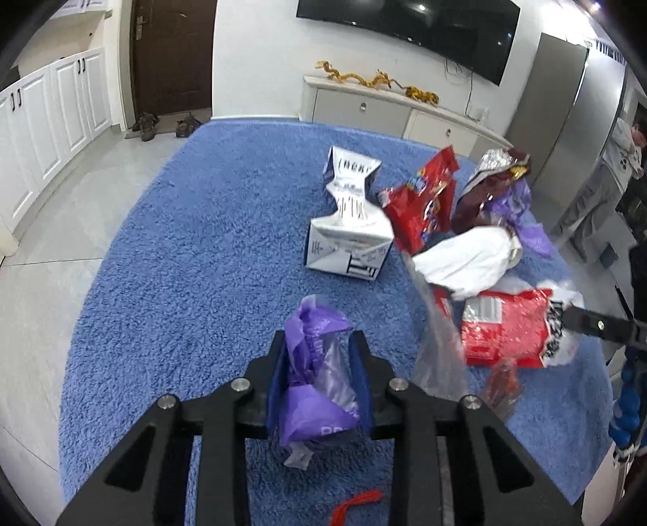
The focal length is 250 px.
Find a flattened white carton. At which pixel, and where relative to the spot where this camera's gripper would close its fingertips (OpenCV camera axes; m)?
(349, 226), offset (0.018, -0.064, 0.021)

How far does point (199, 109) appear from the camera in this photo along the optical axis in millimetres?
1676

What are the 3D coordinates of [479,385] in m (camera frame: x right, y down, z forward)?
(0.111, 0.078, 0.135)

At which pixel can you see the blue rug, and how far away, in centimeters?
(182, 263), 15.9 centimeters

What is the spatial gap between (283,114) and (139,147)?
41.90 inches

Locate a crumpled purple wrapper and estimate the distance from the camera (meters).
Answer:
[313,388], 0.086 meters

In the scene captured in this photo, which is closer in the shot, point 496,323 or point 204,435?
point 204,435

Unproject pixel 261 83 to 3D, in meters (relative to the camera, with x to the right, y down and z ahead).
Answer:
(-0.375, -1.204, 1.211)

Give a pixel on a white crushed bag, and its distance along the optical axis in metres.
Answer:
[469,259], 0.170 metres

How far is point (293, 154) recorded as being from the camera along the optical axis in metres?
0.28

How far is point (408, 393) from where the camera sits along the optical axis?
7.0 cm

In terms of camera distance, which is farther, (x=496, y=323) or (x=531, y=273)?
(x=531, y=273)

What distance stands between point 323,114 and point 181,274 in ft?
4.52

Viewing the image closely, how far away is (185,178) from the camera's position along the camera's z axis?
222 mm

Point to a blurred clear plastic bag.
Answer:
(438,352)

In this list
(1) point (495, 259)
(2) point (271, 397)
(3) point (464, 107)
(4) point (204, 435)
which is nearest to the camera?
(4) point (204, 435)

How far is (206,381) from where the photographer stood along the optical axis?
0.12m

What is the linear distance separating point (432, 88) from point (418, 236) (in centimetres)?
182.7

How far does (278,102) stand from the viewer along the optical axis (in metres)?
1.34

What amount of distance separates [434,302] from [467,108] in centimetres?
209.1

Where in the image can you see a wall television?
[409,28]

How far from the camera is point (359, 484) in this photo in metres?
0.09

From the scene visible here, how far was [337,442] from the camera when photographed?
3.17 inches
